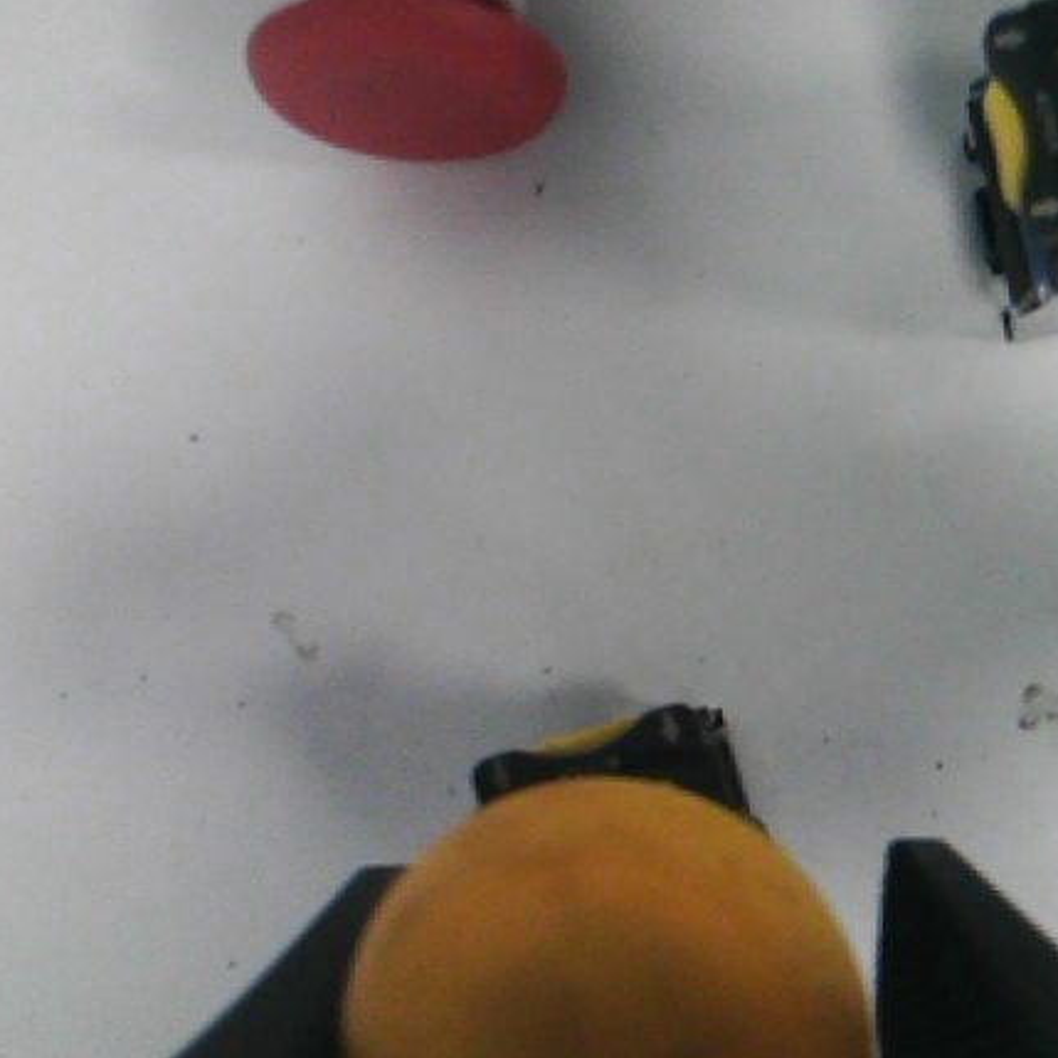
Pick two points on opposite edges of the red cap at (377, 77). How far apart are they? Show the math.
Actual size ≈ 3.6 cm
Endpoints: (252, 77), (565, 77)
Size in pixels = 565 - 252 = 313 px
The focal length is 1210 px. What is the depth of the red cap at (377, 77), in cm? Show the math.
Distance from the camera = focal length · actual size / size in pixels = 1210 · 3.6 / 313 = 13.9 cm
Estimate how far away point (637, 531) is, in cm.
15.7
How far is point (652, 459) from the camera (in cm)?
15.7
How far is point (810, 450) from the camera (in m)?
0.157
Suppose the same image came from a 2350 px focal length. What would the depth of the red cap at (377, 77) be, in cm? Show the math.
Distance from the camera = focal length · actual size / size in pixels = 2350 · 3.6 / 313 = 27.0 cm
